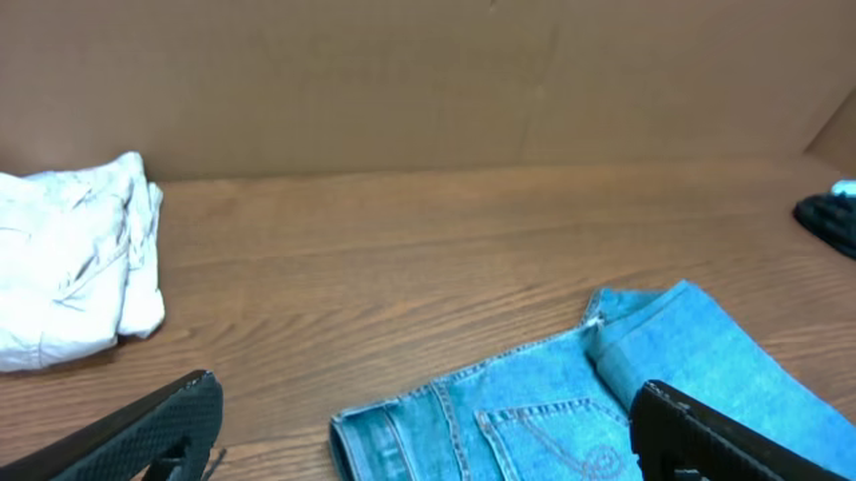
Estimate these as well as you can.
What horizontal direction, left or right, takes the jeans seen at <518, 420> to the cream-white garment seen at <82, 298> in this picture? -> left
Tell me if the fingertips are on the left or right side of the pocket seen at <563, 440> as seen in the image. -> left
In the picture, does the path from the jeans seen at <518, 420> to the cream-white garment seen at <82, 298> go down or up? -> up
